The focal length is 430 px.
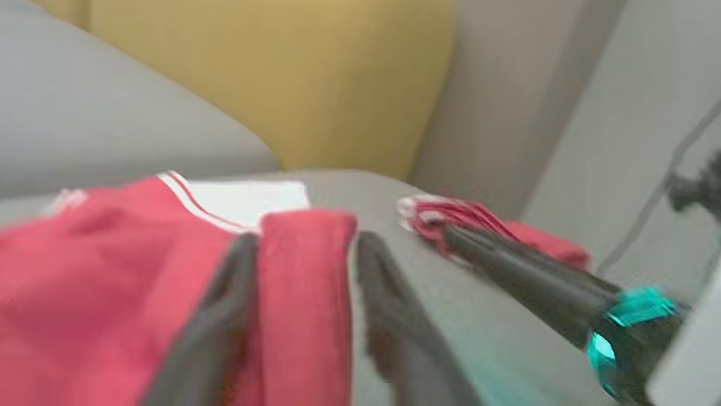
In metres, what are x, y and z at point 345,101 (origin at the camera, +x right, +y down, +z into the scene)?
(-0.026, -0.165, 0.710)

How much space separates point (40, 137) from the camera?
19.67 inches

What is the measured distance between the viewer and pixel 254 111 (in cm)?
81.6

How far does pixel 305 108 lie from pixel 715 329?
647 millimetres

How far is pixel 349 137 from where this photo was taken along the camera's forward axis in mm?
737

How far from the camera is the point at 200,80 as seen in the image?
0.920m

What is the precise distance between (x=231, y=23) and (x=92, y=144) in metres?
0.429

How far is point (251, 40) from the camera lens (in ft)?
2.657

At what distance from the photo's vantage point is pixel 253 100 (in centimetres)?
81.4

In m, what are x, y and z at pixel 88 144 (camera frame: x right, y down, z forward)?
(-0.360, -0.079, 0.533)

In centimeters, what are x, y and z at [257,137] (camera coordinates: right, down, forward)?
(-19.3, -12.4, 80.1)

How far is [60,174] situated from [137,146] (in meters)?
0.132

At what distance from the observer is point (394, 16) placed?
0.676 metres

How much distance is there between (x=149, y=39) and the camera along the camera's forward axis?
1056 mm

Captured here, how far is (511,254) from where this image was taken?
26.9cm
